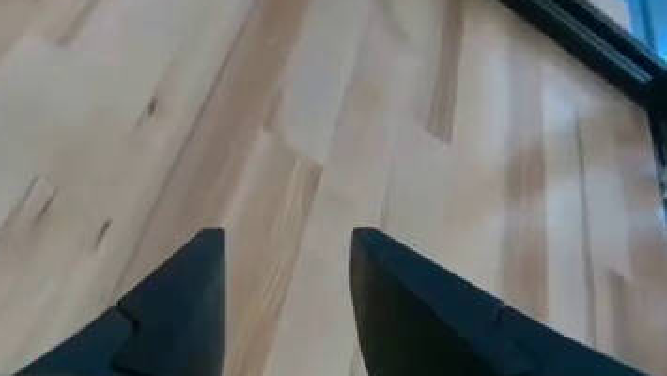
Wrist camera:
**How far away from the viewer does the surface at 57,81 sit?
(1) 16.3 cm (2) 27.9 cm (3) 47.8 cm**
2

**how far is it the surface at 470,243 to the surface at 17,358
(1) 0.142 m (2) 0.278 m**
2

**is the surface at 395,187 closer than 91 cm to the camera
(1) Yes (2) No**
1

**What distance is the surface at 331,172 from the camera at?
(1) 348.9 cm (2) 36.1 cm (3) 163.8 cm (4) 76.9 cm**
2

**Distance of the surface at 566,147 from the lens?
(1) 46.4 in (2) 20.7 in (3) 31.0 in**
2

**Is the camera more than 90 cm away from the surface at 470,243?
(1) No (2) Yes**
1

